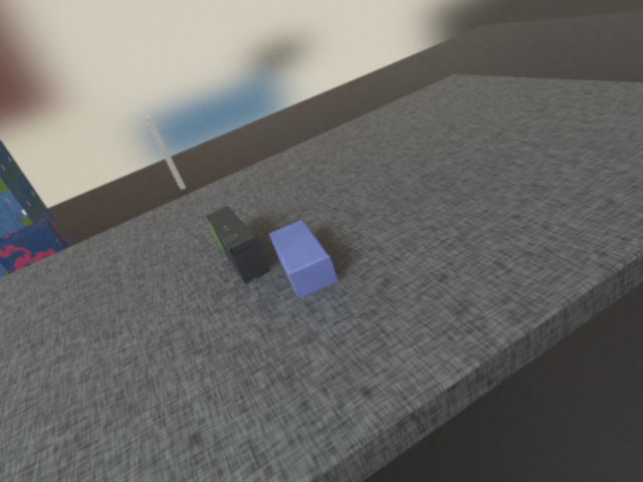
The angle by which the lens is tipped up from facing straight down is 61 deg.
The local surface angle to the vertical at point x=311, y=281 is 0 deg.
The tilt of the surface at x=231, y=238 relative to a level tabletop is 0 deg.
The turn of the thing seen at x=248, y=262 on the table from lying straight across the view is 63 deg.
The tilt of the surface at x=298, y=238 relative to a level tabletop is 0 deg.
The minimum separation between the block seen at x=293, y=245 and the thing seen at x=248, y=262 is 12 mm.
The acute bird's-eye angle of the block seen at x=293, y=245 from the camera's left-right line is 71 deg.
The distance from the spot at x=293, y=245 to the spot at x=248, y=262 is 48 mm.
